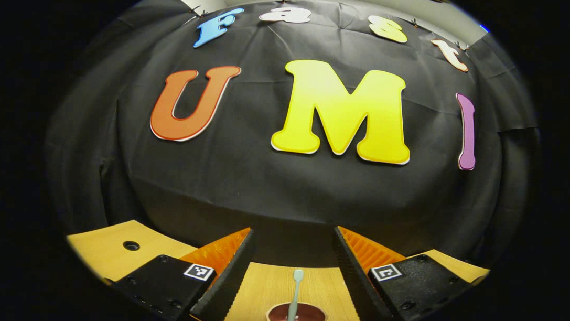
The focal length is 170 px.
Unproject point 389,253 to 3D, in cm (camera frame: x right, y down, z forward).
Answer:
(6.9, 7.3, 7.9)

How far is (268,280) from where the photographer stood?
260 mm

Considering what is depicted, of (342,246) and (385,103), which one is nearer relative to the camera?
(342,246)

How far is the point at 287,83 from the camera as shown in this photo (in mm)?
368

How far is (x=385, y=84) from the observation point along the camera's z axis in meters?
0.344

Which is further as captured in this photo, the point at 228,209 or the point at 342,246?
the point at 228,209

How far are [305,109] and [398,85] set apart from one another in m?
0.293

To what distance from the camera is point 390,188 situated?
0.993ft

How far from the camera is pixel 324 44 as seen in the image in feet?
1.256

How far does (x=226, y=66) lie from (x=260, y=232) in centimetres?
51.3

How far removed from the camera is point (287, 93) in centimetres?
36.3

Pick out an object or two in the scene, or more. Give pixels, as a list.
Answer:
- cup (300, 319)

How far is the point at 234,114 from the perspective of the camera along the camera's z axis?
1.195ft

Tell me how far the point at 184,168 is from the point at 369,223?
1.415ft

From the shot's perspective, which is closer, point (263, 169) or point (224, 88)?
point (263, 169)

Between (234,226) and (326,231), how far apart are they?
0.187 m

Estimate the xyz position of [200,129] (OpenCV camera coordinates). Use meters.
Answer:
(-0.205, -0.084, 0.357)

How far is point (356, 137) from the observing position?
13.00 inches
